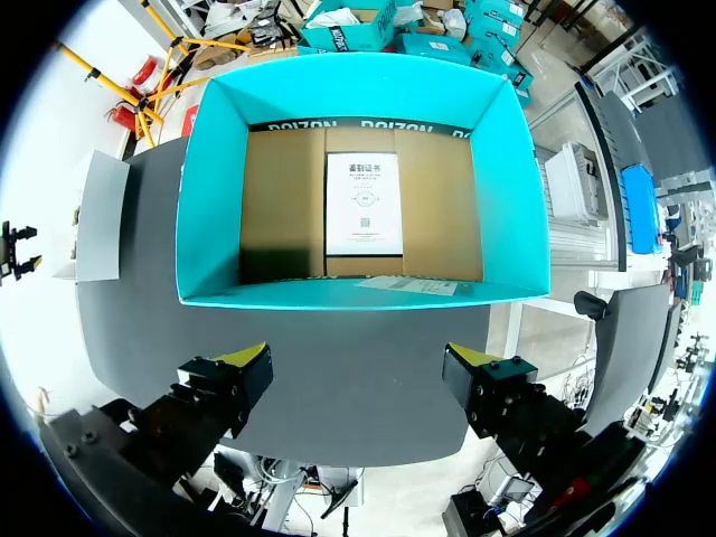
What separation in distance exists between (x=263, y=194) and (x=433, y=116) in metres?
0.30

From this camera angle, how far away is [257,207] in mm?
343

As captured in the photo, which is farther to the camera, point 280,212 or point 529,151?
point 280,212

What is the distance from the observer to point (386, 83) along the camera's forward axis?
23.9 cm

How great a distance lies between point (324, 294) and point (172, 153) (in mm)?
465

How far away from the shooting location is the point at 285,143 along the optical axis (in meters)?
0.34

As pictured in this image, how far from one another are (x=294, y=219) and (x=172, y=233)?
25.9 centimetres

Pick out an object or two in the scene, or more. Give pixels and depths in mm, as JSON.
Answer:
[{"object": "white printed sheet", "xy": [365, 201], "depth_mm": 348}]

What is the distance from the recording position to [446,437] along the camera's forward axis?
1.175ft

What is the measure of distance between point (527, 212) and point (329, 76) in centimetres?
29.7

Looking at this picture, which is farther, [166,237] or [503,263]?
[166,237]

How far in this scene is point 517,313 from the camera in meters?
0.79

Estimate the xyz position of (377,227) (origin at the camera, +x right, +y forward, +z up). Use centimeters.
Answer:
(2.6, 34.8, 5.7)

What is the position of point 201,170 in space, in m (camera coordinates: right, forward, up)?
(-0.191, 0.221, 0.115)

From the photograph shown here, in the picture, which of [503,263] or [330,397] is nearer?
[503,263]

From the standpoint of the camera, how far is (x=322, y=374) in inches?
13.77

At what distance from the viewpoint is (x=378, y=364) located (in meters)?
0.35

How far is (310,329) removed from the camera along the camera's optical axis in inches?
13.73
